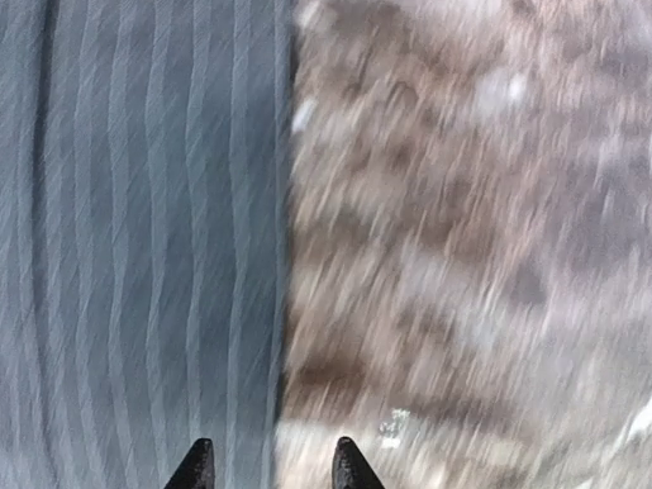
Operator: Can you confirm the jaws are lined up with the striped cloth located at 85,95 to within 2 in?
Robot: nope
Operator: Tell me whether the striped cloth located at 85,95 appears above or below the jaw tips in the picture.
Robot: above
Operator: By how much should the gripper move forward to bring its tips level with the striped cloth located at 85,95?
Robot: 6.1 cm
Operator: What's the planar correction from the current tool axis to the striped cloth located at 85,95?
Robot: 5.6 cm left, 7.5 cm up
